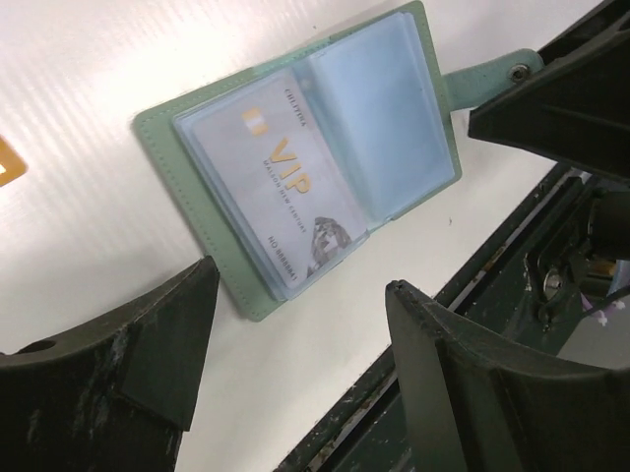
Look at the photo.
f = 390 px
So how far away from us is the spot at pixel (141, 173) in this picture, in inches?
6.1

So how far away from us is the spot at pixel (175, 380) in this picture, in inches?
4.4

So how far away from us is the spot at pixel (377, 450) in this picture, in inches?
9.8

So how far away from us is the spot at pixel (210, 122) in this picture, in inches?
6.3

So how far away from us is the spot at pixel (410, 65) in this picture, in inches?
8.4

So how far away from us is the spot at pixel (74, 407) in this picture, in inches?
2.6

